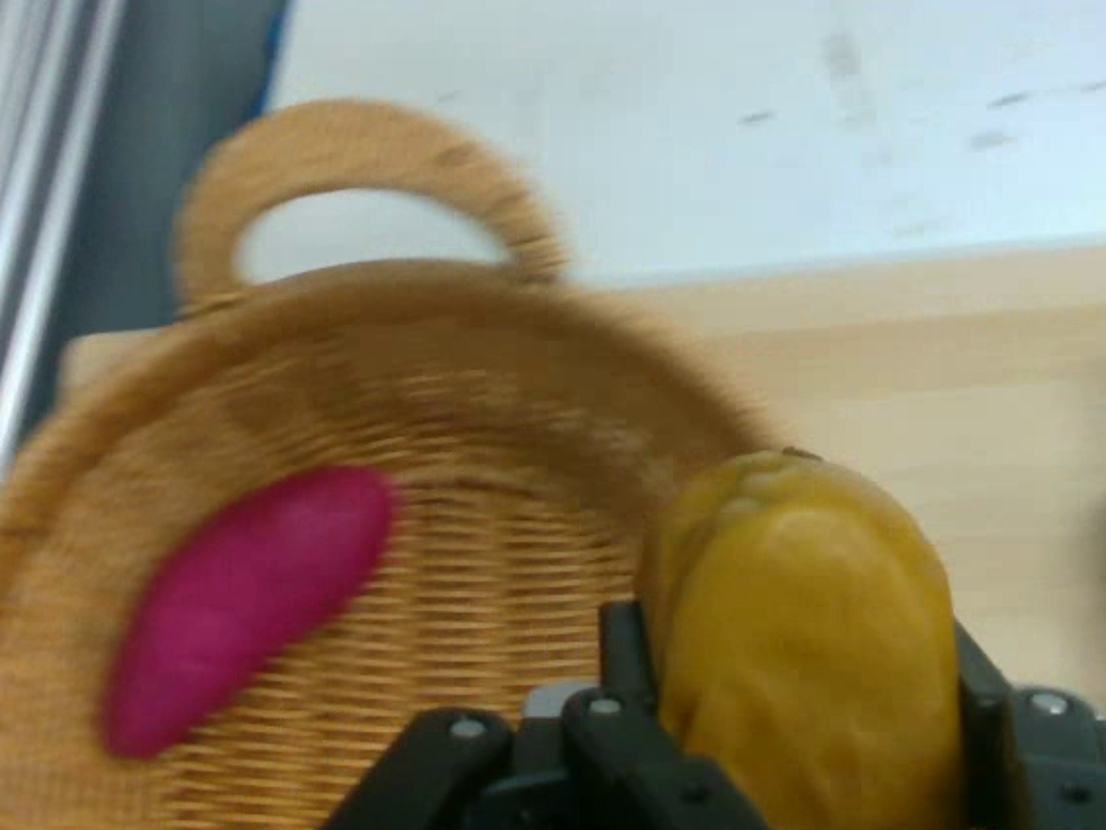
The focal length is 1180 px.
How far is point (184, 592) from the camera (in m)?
0.35
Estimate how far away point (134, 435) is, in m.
0.36
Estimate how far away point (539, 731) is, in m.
0.14
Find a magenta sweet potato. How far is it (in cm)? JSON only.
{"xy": [280, 558], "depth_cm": 35.7}
